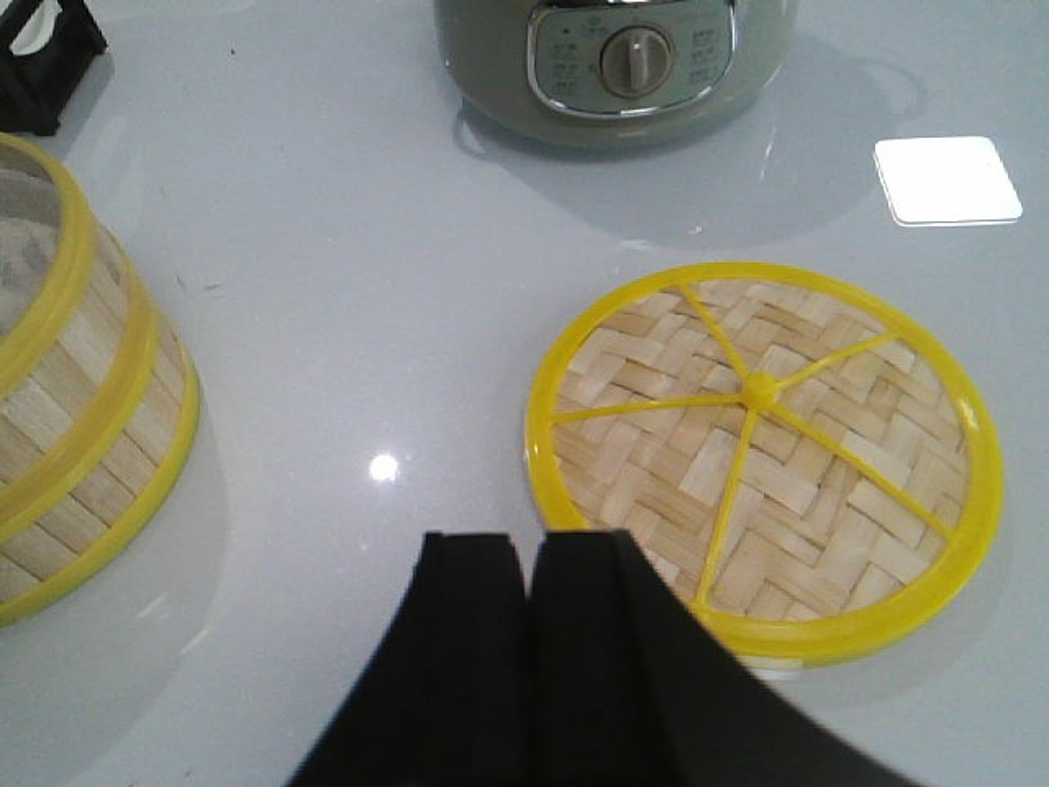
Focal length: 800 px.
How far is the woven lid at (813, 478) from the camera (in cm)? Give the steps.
Actual span ≈ 21.8 cm
Opposite edges: (578, 321), (965, 580)
Span in pixels = √((965 - 578)² + (580 - 321)²) = 466 px
Distance from the camera = focal length · actual span / span in pixels = 800 · 21.8 / 466 = 37.4 cm
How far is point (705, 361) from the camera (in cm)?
40.4
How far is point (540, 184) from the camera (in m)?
0.55
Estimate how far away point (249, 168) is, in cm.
57.9
